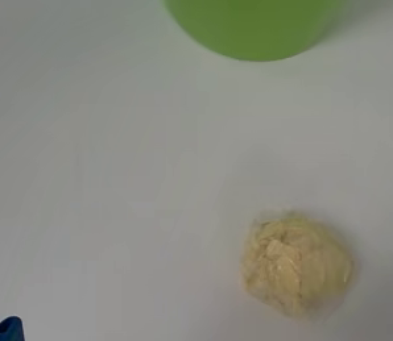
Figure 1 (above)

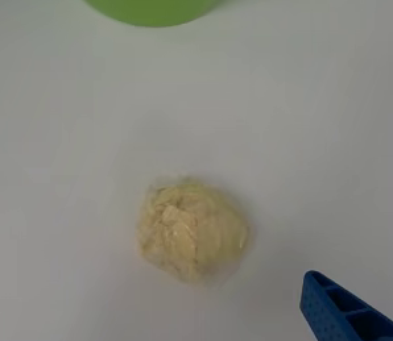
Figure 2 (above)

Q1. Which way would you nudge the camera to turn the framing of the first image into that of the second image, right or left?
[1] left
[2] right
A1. 2

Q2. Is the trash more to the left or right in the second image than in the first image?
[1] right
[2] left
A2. 2

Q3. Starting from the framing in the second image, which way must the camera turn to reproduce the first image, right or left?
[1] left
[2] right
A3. 1

